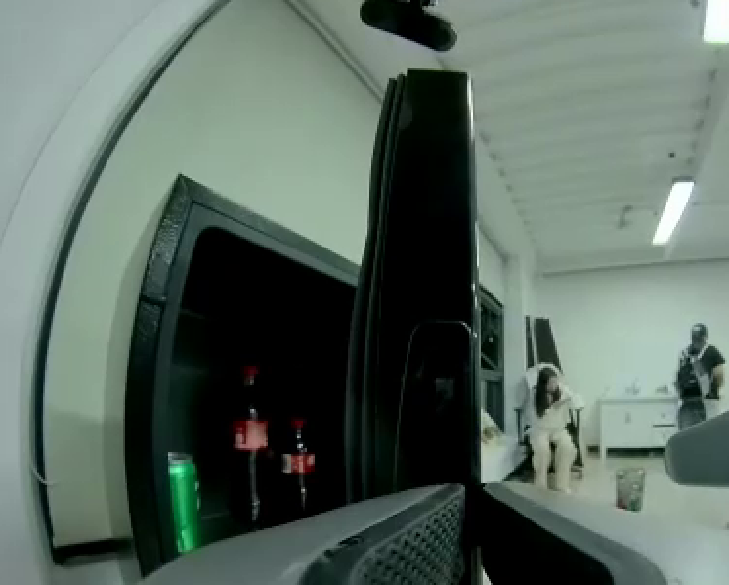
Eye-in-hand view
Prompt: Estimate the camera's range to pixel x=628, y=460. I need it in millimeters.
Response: 2029 mm

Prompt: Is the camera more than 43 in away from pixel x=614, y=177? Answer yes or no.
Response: Yes

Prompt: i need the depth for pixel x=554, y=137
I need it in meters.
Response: 2.054 m

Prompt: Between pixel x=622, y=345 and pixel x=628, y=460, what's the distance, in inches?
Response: 61.3 in

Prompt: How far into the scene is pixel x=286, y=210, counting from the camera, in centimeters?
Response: 119.6 cm

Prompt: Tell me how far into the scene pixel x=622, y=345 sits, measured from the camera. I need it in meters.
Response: 2.830 m

